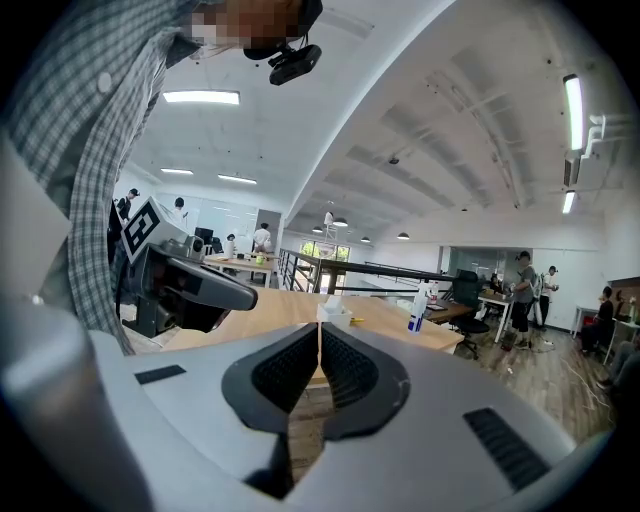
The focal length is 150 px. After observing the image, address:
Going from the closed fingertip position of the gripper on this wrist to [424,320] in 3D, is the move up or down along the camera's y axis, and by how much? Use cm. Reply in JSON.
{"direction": "down", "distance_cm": 37.3}

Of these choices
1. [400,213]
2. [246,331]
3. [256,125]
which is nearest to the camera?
[246,331]

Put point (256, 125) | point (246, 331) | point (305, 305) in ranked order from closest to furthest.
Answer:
point (246, 331) → point (305, 305) → point (256, 125)

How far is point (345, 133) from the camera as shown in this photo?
1.146m

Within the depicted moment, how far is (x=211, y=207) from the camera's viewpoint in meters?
4.543

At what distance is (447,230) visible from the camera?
4738 mm

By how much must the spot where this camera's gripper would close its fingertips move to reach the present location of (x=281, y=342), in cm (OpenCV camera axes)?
(-1.7, 0.1, -2.6)

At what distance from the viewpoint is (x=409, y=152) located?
2.532 meters

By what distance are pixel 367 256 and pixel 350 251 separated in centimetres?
87.5

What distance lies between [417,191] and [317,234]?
407.9 cm

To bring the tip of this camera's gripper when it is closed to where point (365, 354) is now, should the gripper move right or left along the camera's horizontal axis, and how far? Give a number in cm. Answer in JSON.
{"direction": "right", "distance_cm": 2.9}

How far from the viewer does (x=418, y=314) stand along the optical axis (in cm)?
59.7

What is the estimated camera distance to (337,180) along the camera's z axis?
187.83 inches

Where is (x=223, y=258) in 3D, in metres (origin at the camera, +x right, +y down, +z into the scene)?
(-1.376, 0.089, 1.920)

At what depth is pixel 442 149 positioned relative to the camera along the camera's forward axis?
7.554 feet

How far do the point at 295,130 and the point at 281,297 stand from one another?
3690mm

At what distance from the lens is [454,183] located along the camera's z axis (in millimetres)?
3304

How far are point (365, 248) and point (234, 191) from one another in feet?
18.961

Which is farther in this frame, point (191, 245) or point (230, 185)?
point (230, 185)

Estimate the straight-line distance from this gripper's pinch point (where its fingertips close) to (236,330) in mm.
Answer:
495

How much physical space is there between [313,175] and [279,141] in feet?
7.703

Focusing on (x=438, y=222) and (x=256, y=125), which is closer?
(x=256, y=125)

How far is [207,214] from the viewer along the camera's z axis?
4.493 m

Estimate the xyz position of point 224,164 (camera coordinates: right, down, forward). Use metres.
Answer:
(-3.375, -3.068, 4.334)

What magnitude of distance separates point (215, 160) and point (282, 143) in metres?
2.700

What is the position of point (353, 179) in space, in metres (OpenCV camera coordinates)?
(1.051, -2.362, 4.585)

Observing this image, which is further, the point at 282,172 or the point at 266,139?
the point at 282,172
